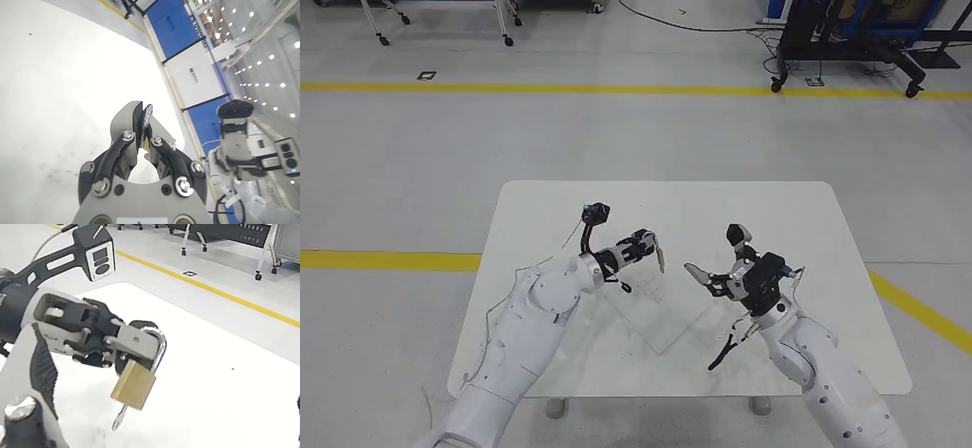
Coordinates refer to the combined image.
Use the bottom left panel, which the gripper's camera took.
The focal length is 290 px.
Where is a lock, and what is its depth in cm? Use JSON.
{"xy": [133, 388], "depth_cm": 24.5}
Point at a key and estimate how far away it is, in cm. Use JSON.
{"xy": [120, 419], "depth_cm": 35.4}
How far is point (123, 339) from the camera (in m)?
0.248
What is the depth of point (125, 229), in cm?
509.2
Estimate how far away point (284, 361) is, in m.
0.509
